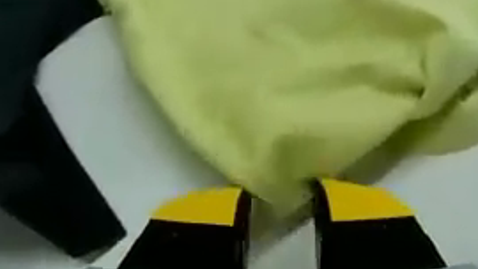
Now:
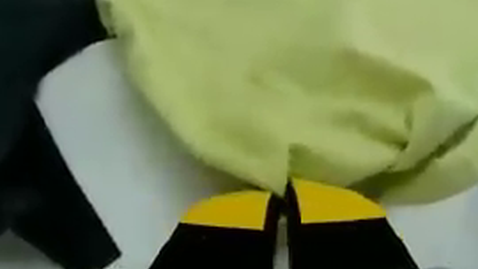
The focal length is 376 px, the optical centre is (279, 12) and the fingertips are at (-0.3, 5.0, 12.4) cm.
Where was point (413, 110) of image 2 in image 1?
[427, 51]
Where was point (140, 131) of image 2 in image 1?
[139, 101]
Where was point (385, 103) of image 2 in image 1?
[395, 44]
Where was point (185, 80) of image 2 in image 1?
[180, 47]
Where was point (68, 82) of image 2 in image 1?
[67, 60]
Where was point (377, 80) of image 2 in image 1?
[387, 19]
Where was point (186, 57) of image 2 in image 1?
[183, 24]
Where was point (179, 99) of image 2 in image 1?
[174, 67]
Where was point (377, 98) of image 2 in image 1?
[387, 39]
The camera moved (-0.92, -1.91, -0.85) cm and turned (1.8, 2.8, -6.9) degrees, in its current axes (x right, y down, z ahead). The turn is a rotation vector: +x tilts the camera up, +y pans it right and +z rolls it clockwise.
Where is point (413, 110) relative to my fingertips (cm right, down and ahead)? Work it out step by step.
In image 1: (427, 51)
Lens distortion: too large to triangulate
Estimated depth ≈ 17.6 cm
Right of the camera ≈ 6.7 cm
Down from the camera ≈ 4.9 cm
From the fingertips = (right, down, depth) - fingertips = (6.7, 4.9, 17.6) - (-0.3, 5.0, 12.4) = (7.0, -0.1, 5.2) cm
Would closing now pinch that exact spot? no
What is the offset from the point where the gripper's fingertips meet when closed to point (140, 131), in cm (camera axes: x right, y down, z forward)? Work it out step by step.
In image 1: (139, 101)
Lens distortion: too large to triangulate
Estimated depth ≈ 16.2 cm
Right of the camera ≈ -6.5 cm
Down from the camera ≈ 5.6 cm
From the fingertips = (right, down, depth) - fingertips = (-6.5, 5.6, 16.2) - (-0.3, 5.0, 12.4) = (-6.2, 0.6, 3.8) cm
Would closing now pinch that exact spot? no
